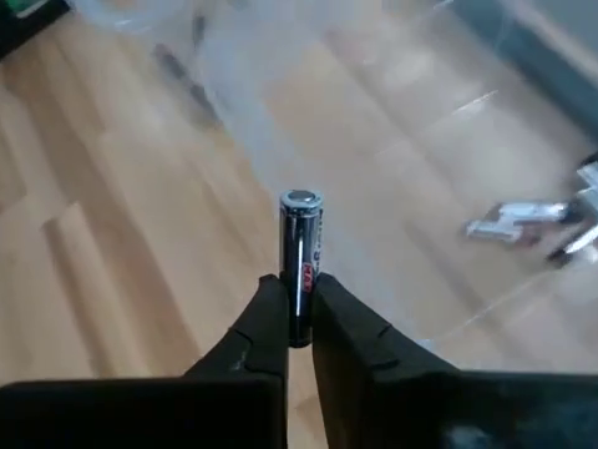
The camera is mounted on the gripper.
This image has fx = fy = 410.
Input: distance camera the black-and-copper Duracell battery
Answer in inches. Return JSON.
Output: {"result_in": 3.7}
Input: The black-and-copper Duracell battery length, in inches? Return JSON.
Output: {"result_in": 1.4}
